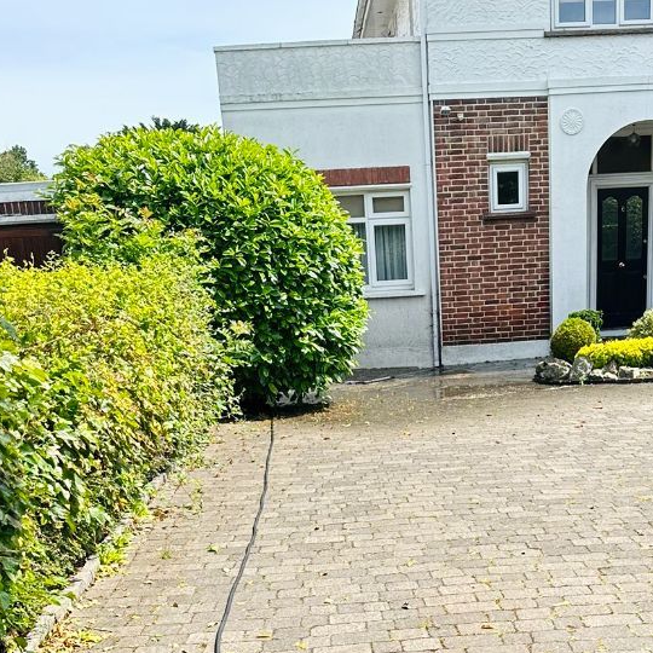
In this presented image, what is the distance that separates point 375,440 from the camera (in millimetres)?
10535

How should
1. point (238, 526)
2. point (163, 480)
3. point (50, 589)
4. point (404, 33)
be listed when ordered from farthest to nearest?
point (404, 33), point (163, 480), point (238, 526), point (50, 589)

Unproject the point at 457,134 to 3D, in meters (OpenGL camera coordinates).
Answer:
(2.14, 3.08, -15.62)

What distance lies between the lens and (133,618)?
5575mm

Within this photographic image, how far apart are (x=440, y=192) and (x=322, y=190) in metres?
3.27

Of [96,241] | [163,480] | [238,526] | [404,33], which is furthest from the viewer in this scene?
[404,33]

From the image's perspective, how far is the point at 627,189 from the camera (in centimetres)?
1690

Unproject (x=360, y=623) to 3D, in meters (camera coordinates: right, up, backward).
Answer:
(0.19, -1.69, -5.26)

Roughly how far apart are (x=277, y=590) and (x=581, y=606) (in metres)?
1.90

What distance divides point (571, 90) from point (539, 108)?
581 millimetres

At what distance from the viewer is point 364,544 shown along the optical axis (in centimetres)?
674

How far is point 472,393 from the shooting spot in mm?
13319

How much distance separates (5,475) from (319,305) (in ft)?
26.8

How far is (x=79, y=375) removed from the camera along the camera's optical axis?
18.6ft

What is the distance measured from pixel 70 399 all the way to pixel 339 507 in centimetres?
293

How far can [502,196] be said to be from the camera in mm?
15913

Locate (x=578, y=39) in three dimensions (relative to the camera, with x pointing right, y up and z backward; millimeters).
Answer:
(4081, 4606, -15563)

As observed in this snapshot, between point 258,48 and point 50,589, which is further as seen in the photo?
point 258,48

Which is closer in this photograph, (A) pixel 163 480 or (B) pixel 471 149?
(A) pixel 163 480

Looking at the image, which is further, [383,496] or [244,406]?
[244,406]

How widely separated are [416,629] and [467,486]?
319 centimetres

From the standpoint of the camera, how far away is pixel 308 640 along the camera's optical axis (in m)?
5.09

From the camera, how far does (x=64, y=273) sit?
7477 mm
